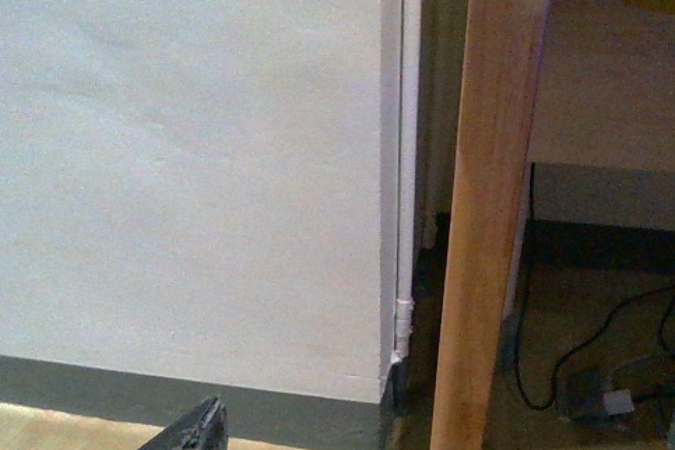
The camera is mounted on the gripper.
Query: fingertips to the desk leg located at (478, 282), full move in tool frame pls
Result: right by 0.043 m, down by 0.094 m, forward by 0.233 m
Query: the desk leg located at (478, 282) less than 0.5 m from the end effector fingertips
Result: yes
